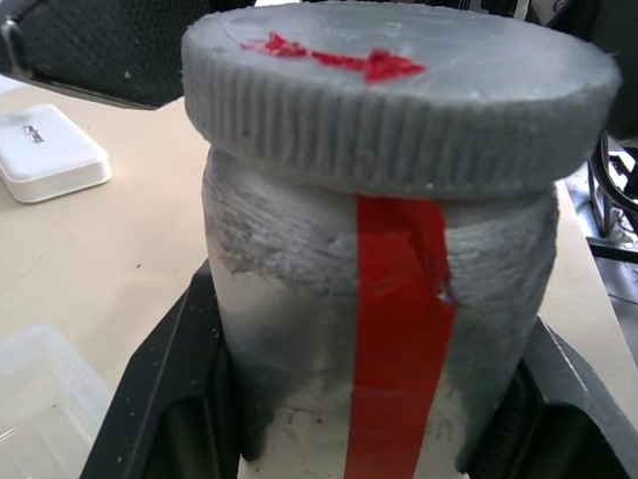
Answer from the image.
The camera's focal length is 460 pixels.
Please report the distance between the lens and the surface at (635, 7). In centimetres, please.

It's about 6.7 centimetres away.

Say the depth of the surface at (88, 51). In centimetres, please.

Somewhere near 6.2 centimetres.

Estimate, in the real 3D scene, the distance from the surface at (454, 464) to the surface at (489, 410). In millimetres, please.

10 millimetres or so.

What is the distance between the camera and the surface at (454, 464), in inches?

2.6 inches or so.

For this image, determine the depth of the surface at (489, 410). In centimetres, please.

About 6.3 centimetres from the camera.

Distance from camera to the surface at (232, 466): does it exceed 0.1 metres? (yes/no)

no

